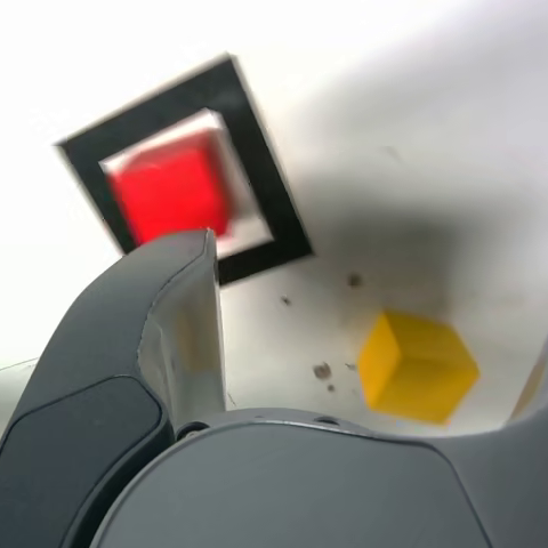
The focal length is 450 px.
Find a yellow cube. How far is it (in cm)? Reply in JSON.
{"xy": [417, 368], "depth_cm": 21.0}
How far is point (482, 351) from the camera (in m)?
0.25
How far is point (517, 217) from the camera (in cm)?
21.1
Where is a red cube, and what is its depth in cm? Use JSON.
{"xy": [169, 191], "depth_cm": 18.1}
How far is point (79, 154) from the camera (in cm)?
22.2
